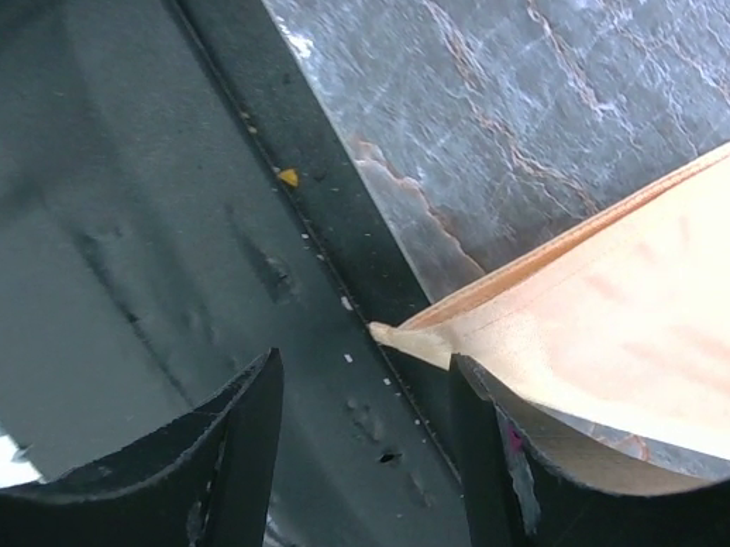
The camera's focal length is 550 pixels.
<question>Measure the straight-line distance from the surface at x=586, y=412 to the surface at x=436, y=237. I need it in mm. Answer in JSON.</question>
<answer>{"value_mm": 76}</answer>
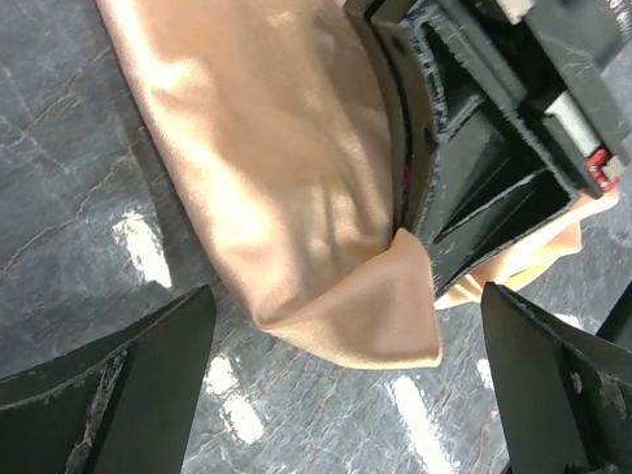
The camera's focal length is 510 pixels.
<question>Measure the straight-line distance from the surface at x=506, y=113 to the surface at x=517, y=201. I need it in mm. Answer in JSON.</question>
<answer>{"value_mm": 47}</answer>
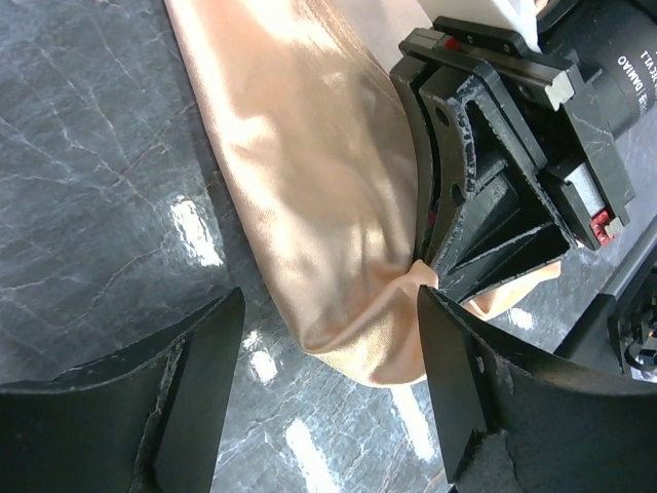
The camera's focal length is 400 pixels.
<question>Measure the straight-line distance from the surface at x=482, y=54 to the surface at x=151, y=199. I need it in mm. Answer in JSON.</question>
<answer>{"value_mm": 120}</answer>
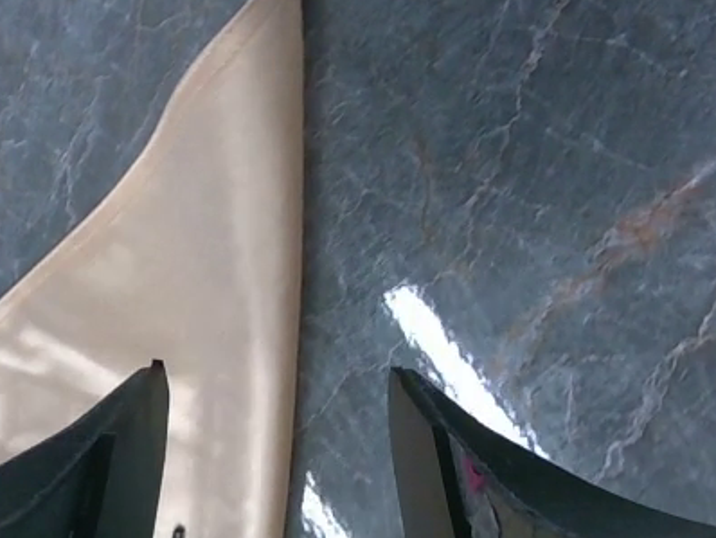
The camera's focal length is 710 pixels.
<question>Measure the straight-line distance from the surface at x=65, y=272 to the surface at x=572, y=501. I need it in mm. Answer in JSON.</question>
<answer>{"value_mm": 228}</answer>
